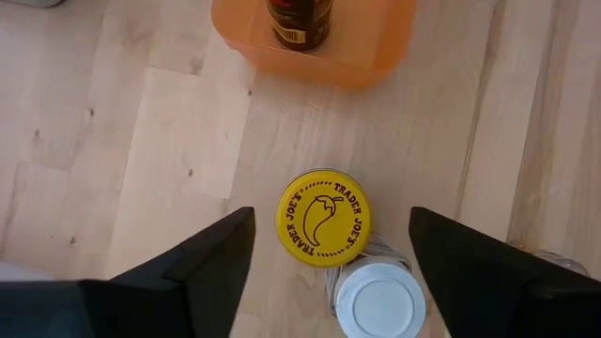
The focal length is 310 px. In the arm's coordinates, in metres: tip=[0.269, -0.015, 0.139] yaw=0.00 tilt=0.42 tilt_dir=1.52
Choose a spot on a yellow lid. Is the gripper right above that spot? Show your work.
Yellow lid: at (322, 214)
Spot straight below the gripper: (322, 216)
Error right in the image ≈ 0.000 m
Error up in the image ≈ 0.001 m
Image right, in the arm's axes = (cos(yaw), sin(yaw)) = (cos(0.00), sin(0.00)) = (1.000, 0.000)
Image up, in the arm's axes = (-sin(yaw), cos(yaw)) = (0.000, 1.000)
Move = error right × image right + error up × image up = 0.000 × (1.000, 0.000) + 0.001 × (0.000, 1.000) = (0.000, 0.001) m
New position = tip + move = (0.269, -0.015) + (0.000, 0.001) = (0.269, -0.014) m
Length of the move = √(0.000² + 0.001²) = 0.001 m
Lined up (within 0.02 m)? 0.001 < 0.02, so yes
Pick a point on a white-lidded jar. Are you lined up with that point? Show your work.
White-lidded jar: at (378, 295)
Spot straight below the gripper: (322, 216)
Error right in the image ≈ 0.027 m
Error up in the image ≈ -0.038 m
Image right, in the arm's axes = (cos(yaw), sin(yaw)) = (cos(0.00), sin(0.00)) = (1.000, 0.000)
Image up, in the arm's axes = (-sin(yaw), cos(yaw)) = (0.000, 1.000)
Move = error right × image right + error up × image up = 0.027 × (1.000, 0.000) + (-0.038) × (0.000, 1.000) = (0.027, -0.038) m
New position = tip + move = (0.269, -0.015) + (0.027, -0.038) = (0.296, -0.053) m
Length of the move = √(0.027² + (-0.038)²) = 0.047 m
Lined up (within 0.02 m)? 0.047 ≥ 0.02, so no
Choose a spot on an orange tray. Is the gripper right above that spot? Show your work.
Orange tray: at (360, 54)
Spot straight below the gripper: (322, 216)
Error right in the image ≈ 0.040 m
Error up in the image ≈ 0.128 m
Image right, in the arm's axes = (cos(yaw), sin(yaw)) = (cos(0.00), sin(0.00)) = (1.000, 0.000)
Image up, in the arm's axes = (-sin(yaw), cos(yaw)) = (0.000, 1.000)
Move = error right × image right + error up × image up = 0.040 × (1.000, 0.000) + 0.128 × (0.000, 1.000) = (0.040, 0.128) m
New position = tip + move = (0.269, -0.015) + (0.040, 0.128) = (0.309, 0.113) m
Length of the move = √(0.040² + 0.128²) = 0.134 m
Lined up (within 0.02 m)? 0.134 ≥ 0.02, so no
